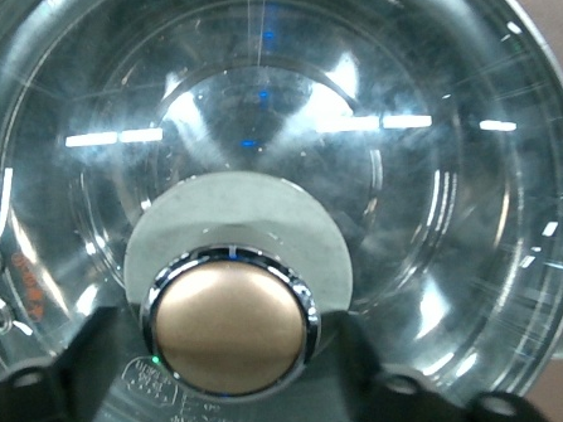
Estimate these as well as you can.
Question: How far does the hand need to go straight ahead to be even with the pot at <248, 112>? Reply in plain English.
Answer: Only counting the approach direction, the pot at <248, 112> is forward of the fingertip plane by 26 millimeters.

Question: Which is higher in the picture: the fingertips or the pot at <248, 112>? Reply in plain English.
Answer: The pot at <248, 112> is higher in the picture.

